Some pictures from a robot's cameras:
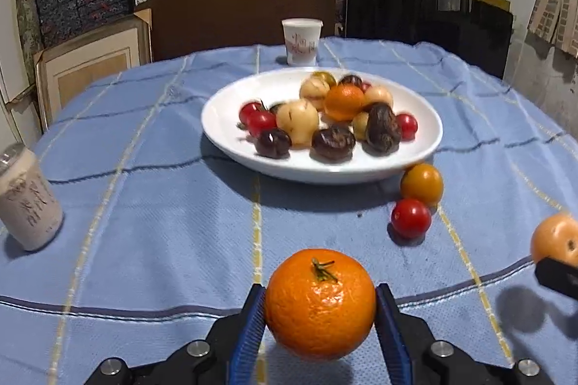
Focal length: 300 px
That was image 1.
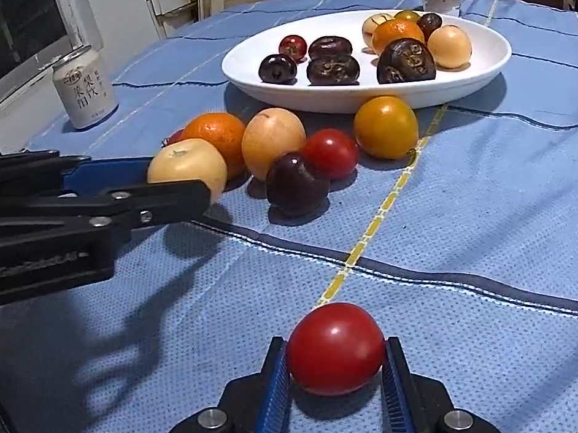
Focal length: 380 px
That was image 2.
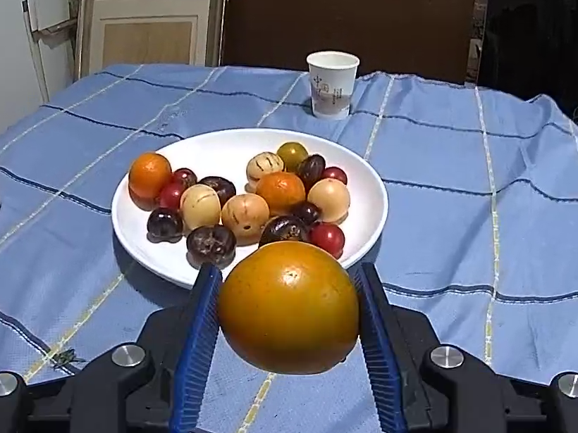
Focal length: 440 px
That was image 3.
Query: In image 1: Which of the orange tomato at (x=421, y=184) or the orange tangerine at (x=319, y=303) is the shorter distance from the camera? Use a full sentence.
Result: Between the orange tomato at (x=421, y=184) and the orange tangerine at (x=319, y=303), the lens is nearest to the orange tangerine.
